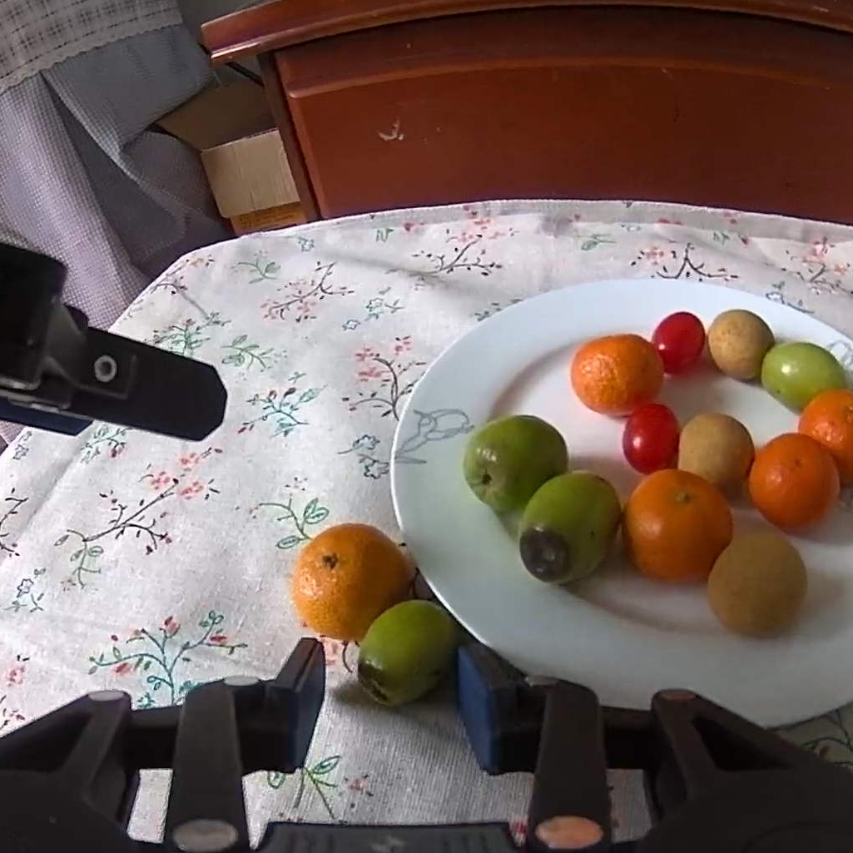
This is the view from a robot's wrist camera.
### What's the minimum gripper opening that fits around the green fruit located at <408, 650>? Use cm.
Just about 3.0 cm.

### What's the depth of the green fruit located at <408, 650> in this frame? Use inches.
Estimated at 6.0 in.

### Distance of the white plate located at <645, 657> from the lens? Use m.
Around 0.148 m.

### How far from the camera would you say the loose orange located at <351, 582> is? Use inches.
Looks like 6.6 in.

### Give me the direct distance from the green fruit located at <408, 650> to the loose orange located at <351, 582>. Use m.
~0.027 m

